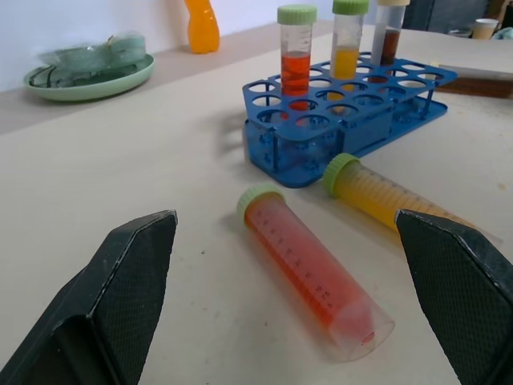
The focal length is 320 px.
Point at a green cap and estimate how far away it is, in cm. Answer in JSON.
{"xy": [296, 14], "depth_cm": 26.2}
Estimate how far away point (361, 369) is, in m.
0.14
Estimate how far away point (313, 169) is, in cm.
27.3
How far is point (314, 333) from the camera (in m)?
0.16
